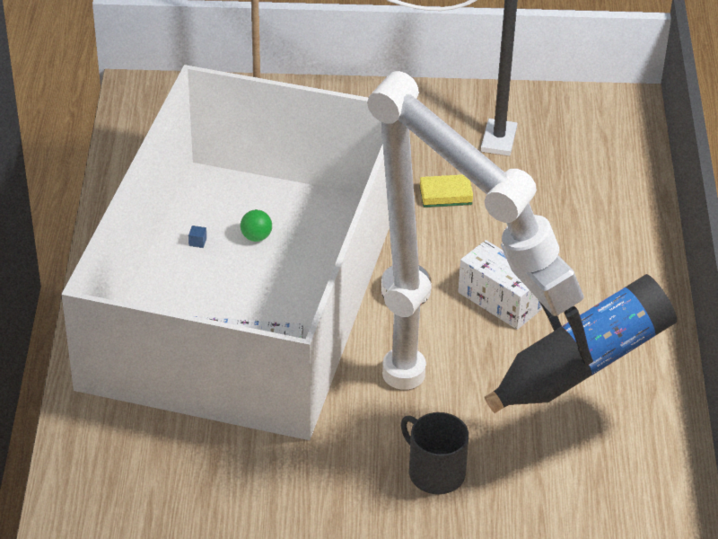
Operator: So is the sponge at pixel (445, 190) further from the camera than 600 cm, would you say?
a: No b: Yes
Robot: a
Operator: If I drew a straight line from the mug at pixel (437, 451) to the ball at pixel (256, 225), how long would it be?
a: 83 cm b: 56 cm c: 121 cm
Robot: b
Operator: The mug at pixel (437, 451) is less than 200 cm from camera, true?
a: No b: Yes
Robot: a
